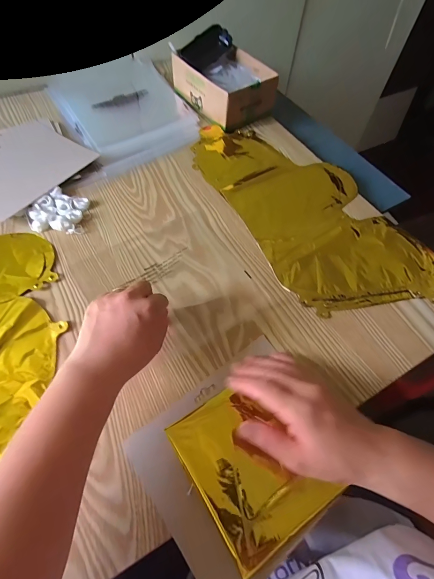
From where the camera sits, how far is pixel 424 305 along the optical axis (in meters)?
0.403

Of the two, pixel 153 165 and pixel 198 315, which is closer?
pixel 198 315

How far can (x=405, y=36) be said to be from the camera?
1.077 m

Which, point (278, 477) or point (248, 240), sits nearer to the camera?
point (278, 477)

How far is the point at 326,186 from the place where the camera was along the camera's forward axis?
1.697 feet

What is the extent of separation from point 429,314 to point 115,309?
1.266 feet

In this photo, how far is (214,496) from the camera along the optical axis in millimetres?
278

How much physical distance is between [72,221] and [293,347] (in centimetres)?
35.9

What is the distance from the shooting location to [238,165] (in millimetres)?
543

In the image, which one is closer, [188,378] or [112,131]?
[188,378]

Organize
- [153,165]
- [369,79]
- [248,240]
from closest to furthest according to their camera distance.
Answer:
[248,240]
[153,165]
[369,79]

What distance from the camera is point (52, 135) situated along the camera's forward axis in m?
0.559

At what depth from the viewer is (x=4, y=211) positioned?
0.454m

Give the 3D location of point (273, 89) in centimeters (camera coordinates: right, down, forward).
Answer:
(10.8, -38.1, 58.7)

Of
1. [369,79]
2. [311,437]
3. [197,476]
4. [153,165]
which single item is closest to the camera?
[311,437]

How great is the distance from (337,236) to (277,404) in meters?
0.291

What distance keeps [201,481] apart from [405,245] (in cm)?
41.2

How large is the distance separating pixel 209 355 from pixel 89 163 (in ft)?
1.302

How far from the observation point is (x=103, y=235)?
1.484ft

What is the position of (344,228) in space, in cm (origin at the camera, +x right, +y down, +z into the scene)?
(19.4, -9.3, 46.8)

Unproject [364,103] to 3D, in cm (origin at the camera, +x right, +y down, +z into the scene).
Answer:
(62.4, -78.2, 129.4)

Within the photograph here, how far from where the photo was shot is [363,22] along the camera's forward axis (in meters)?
1.096

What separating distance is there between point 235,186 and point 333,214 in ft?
0.548
